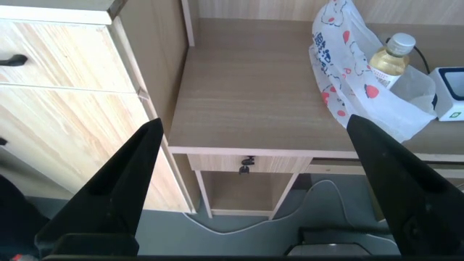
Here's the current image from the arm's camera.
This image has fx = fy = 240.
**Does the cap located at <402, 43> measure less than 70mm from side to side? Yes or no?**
Yes.

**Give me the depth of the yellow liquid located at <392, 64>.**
393mm.

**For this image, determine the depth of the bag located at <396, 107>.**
395mm.

